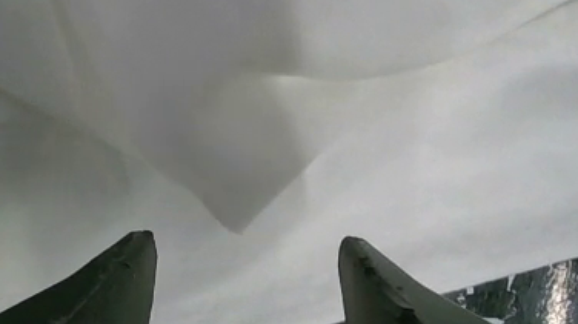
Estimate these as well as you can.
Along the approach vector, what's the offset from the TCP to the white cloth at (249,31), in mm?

32 millimetres from the fingertips.

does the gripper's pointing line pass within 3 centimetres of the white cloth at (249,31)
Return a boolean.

False

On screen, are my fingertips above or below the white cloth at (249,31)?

In the image, the fingertips are below the white cloth at (249,31).

